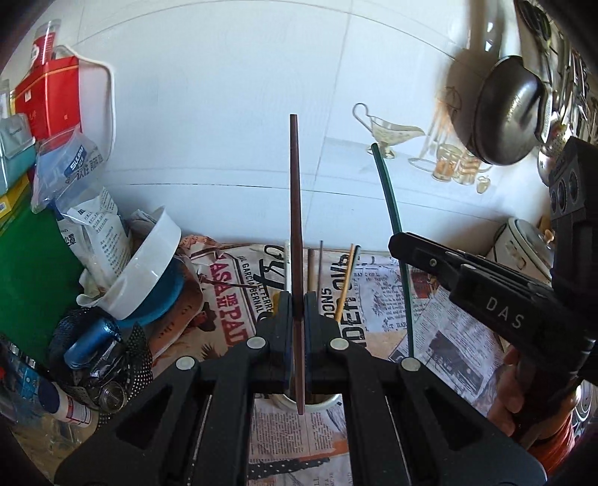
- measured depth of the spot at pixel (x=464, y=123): 29 cm
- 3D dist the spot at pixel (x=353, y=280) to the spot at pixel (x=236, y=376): 43 cm
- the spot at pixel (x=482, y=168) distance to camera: 35 cm
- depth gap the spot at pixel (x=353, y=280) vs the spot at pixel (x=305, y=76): 22 cm
